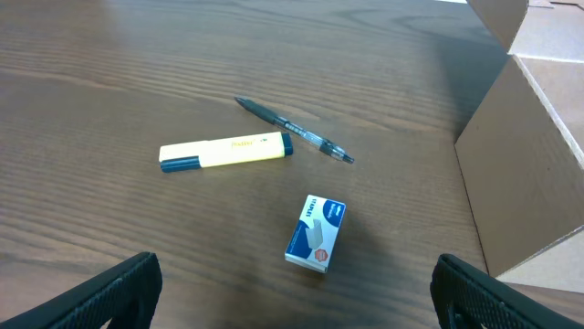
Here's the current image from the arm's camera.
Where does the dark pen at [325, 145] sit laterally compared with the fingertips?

Approximately 1 in right.

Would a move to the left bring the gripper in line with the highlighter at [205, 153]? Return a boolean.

true

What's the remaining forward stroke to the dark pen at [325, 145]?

7 in in the pointing direction.

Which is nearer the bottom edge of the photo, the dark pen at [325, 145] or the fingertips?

The fingertips are nearer the bottom of the photo than the dark pen at [325, 145].

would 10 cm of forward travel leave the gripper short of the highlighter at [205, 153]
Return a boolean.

true

